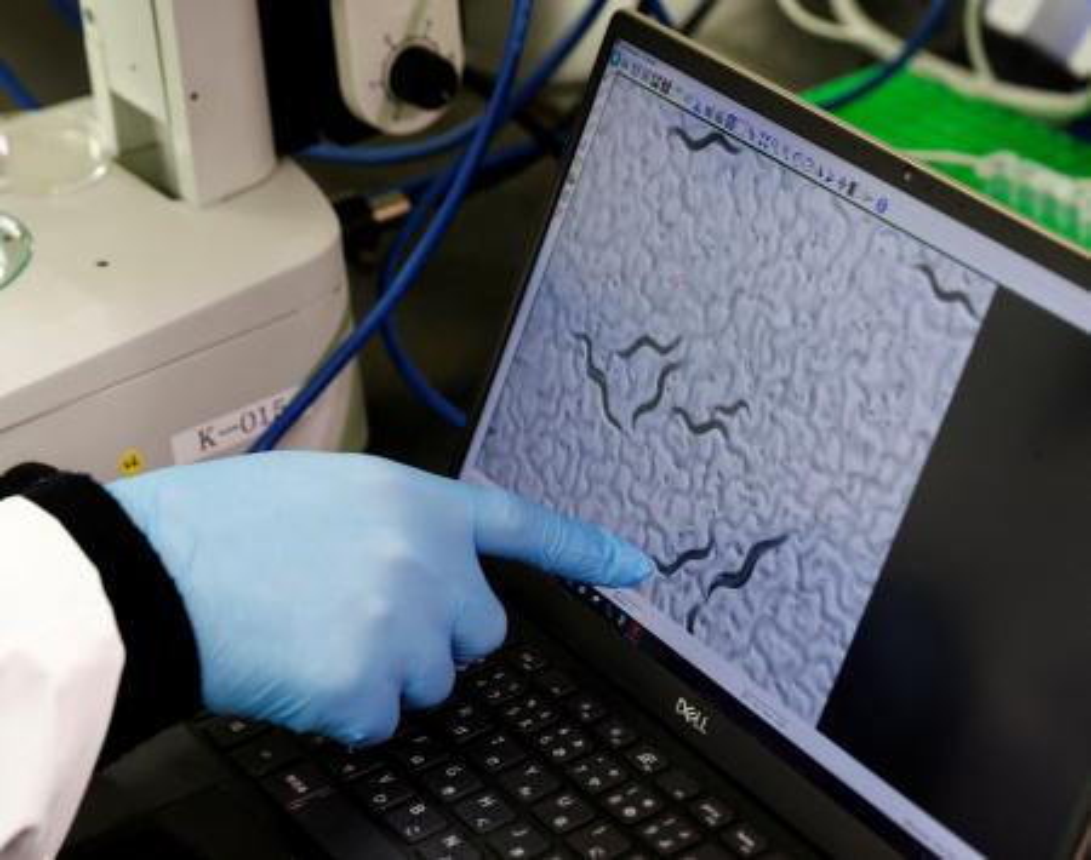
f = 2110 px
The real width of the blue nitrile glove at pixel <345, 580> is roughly 10.0cm.
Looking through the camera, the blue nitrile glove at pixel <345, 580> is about 73.1cm away.
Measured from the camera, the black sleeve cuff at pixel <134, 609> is 70.4cm away.
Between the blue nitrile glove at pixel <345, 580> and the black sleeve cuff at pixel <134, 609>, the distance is 7.4cm.
